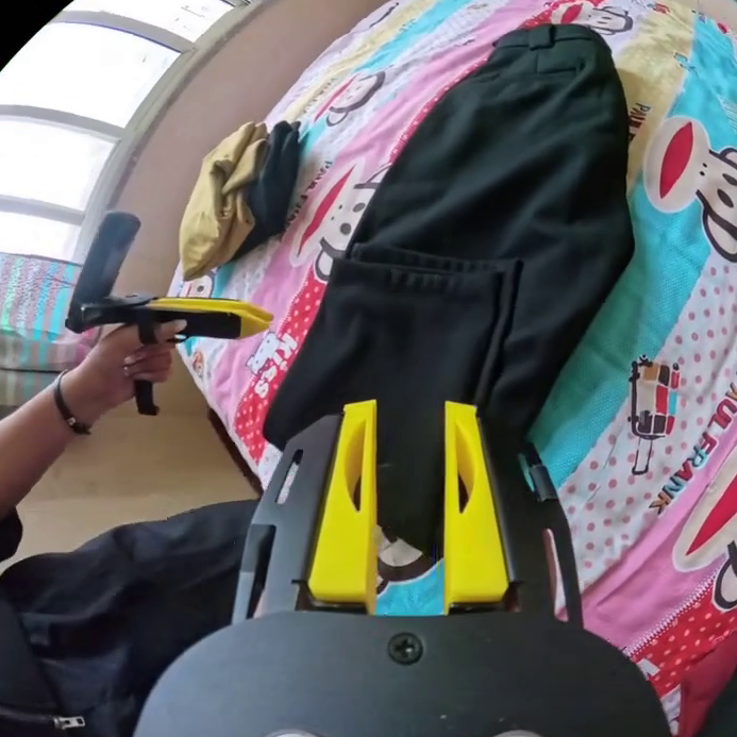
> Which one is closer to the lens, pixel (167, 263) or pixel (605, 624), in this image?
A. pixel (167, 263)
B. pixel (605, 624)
B
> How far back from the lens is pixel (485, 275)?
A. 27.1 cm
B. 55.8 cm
A
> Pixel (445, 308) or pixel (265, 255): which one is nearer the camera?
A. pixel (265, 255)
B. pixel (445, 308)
B
